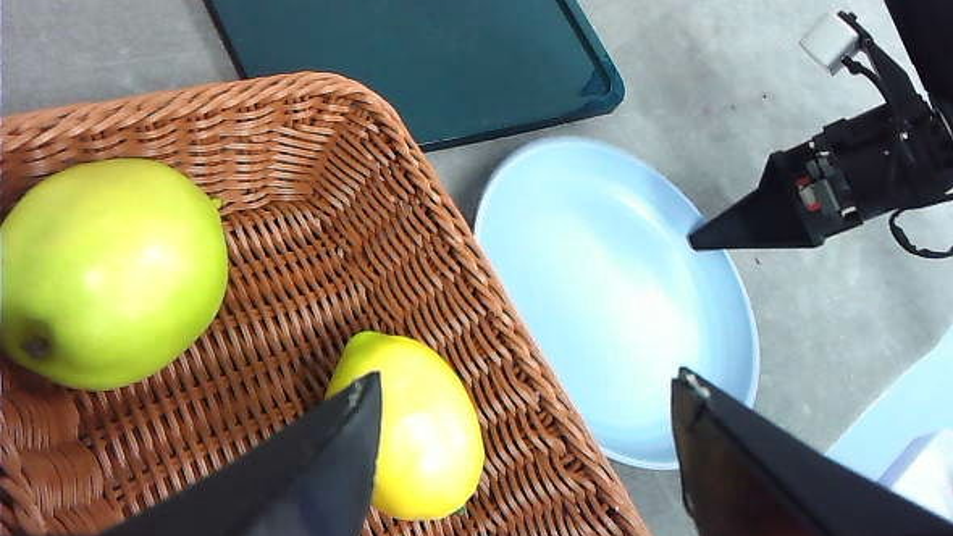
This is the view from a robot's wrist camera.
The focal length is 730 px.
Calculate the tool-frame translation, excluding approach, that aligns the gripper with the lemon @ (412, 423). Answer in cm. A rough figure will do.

Move 4 centimeters left and 9 centimeters down.

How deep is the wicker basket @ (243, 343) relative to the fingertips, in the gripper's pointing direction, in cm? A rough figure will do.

That'd be 17 centimeters.

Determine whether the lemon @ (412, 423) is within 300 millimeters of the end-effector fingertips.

Yes.

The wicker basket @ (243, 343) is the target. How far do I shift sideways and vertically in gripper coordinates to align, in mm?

You'd move 122 millimeters left and 77 millimeters down.

